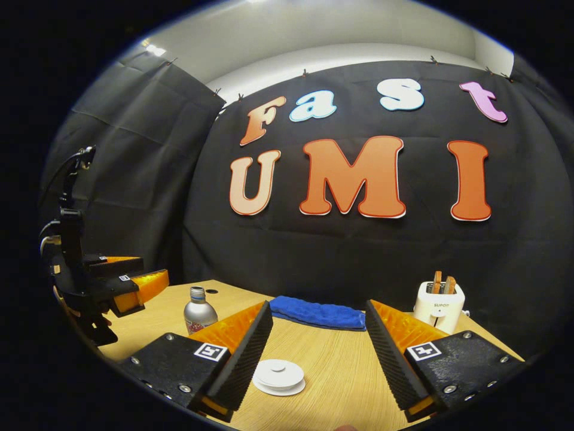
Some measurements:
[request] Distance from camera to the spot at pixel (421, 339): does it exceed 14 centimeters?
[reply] no
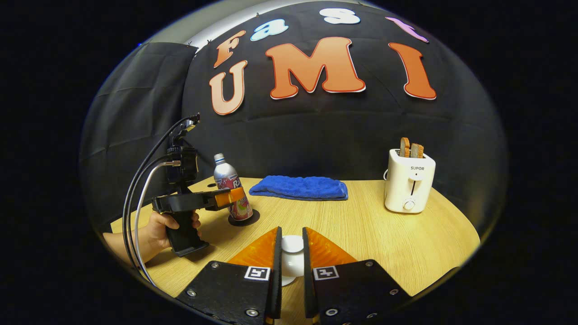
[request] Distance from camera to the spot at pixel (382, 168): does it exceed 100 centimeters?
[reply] no
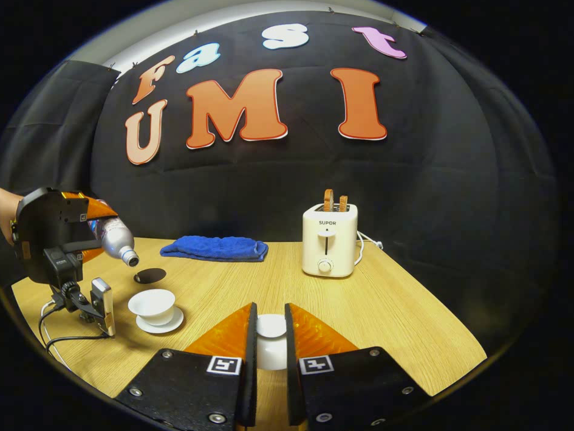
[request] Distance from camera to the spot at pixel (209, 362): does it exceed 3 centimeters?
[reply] yes
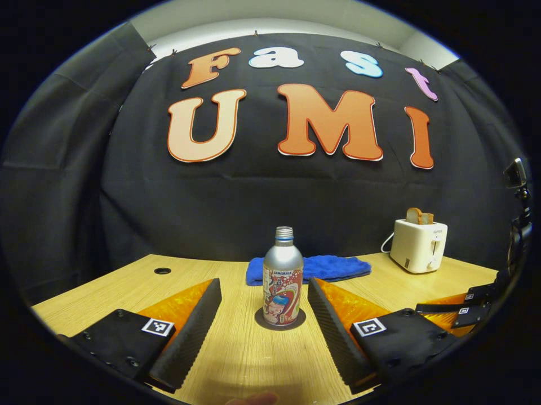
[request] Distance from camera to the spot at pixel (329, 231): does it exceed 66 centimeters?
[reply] no
